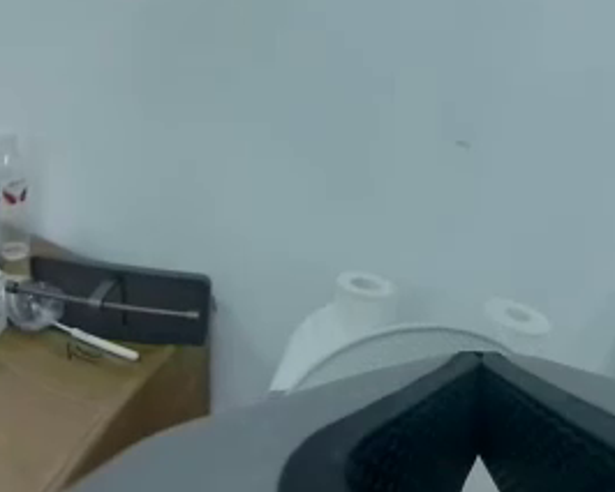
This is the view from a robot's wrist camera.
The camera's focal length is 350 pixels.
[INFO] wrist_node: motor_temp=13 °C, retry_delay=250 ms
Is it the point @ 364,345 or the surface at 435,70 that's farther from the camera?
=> The surface at 435,70.
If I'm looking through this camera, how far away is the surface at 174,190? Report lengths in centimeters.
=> 68.9 centimetres.
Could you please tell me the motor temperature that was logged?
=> It was 13 °C.
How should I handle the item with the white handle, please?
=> Please grip it gently by its white handle and lift it slowly, clear of the things beside it.
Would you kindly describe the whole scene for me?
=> A pale, plain wall fills most of the view, with a brown wooden surface at the left holding a clear bottle, a dark flat panel and some slim items. Near the bottom centre and right is a white rounded object with two raised, ring-shaped ends. A grey and black part, probably belonging to the gripper, covers the lower edge.
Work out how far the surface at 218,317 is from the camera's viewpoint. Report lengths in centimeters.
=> 74.4 centimetres.
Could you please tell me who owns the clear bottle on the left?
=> Sorry, the photo can't show that.
